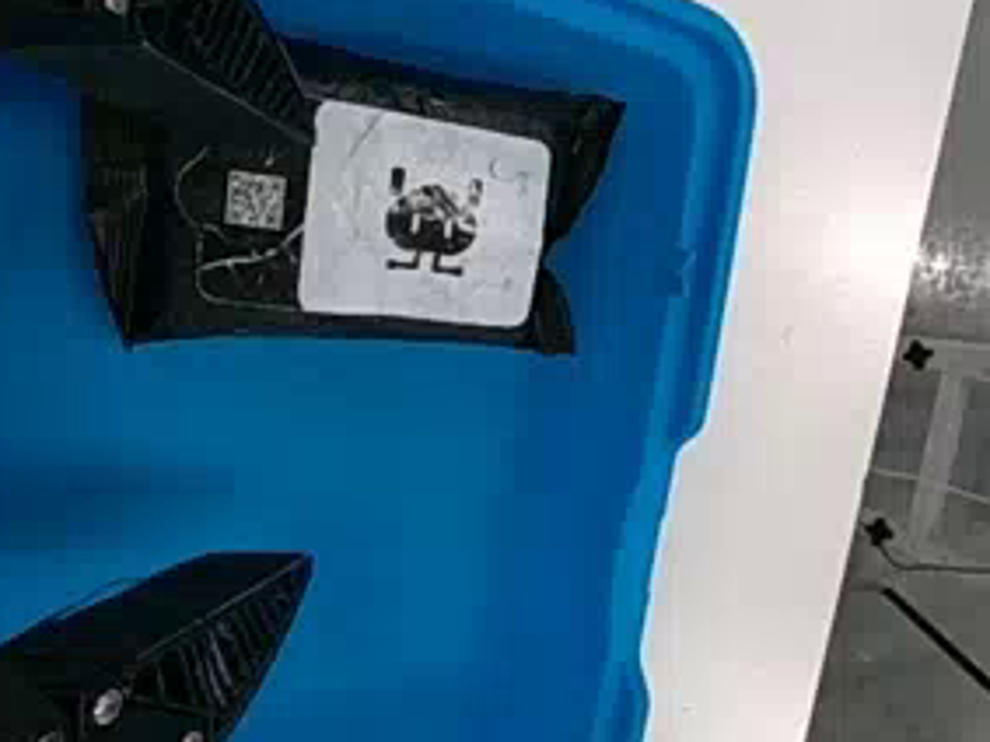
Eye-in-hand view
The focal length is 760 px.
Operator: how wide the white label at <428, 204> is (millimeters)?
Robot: ~66 mm
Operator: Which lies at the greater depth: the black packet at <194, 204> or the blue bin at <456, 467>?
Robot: the blue bin
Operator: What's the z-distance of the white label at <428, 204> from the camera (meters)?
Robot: ~0.214 m
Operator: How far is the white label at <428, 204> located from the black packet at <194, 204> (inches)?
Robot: ~2.4 in
